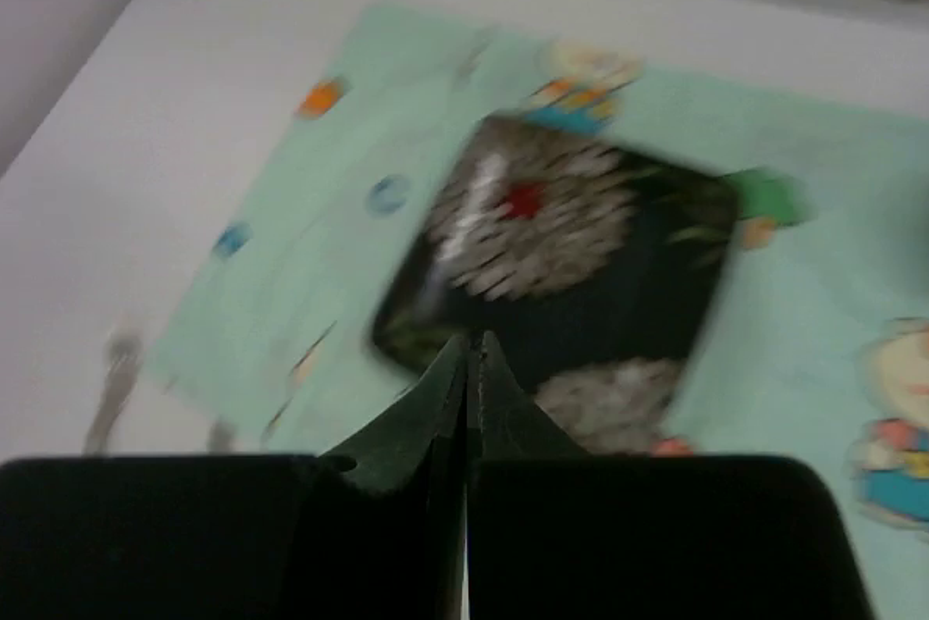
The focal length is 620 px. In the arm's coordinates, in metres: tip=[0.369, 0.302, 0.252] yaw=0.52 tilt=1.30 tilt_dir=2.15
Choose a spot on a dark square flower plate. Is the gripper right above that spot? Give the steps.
Dark square flower plate: at (578, 247)
Where the gripper would land: (575, 460)
Offset right in the image: about 0.011 m
Offset up in the image: about 0.127 m
Image right, in the arm's axes = (cos(yaw), sin(yaw)) = (cos(0.52), sin(0.52)) = (0.868, 0.497)
Image up, in the arm's axes = (-sin(yaw), cos(yaw)) = (-0.497, 0.868)
Move = offset right * image right + offset up * image up = 0.011 * (0.868, 0.497) + 0.127 * (-0.497, 0.868) = (-0.054, 0.116) m
Goal = tip + move = (0.369, 0.302) + (-0.054, 0.116) = (0.315, 0.418) m
Length of the move = sqrt((-0.054)^2 + 0.116^2) = 0.128 m
Lined up (within 0.02 m)? 0.128 >= 0.02, so no
